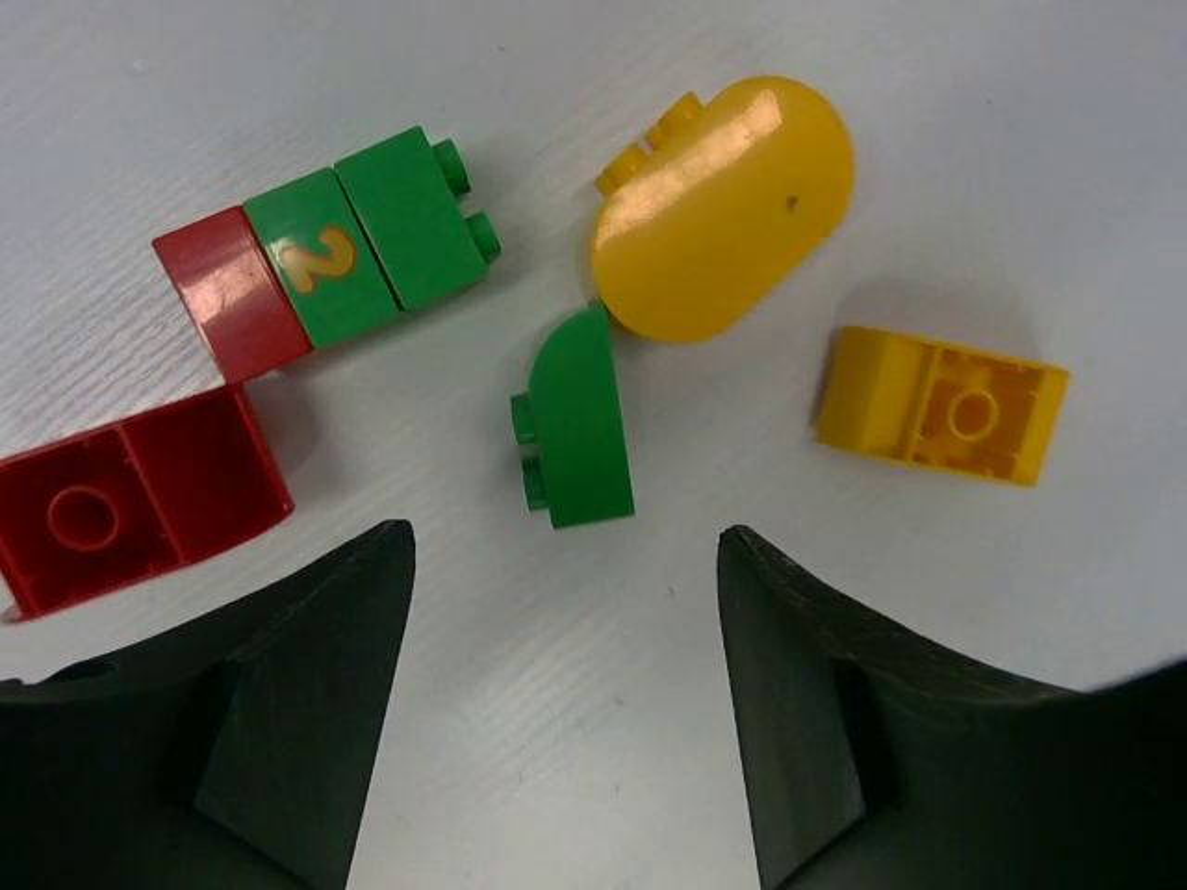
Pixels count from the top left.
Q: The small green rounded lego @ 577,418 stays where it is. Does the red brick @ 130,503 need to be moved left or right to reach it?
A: right
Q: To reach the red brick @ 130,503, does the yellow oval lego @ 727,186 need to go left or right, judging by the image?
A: left
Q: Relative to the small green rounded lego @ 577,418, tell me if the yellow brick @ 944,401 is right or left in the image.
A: right
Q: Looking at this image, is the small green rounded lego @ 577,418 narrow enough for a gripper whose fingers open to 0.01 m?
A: no
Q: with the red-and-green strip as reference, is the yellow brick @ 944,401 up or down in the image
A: down
